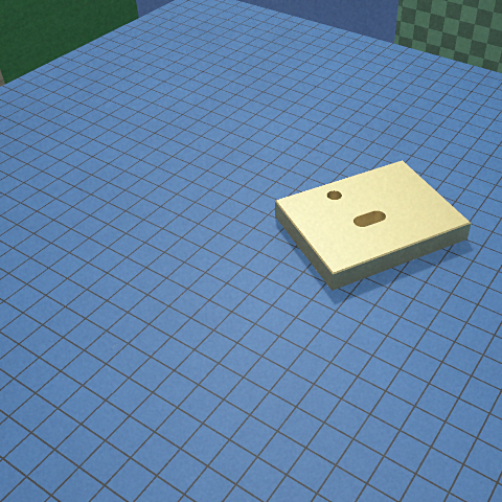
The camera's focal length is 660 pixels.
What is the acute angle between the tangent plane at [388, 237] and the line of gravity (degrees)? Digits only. 90
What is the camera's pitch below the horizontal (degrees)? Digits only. 43
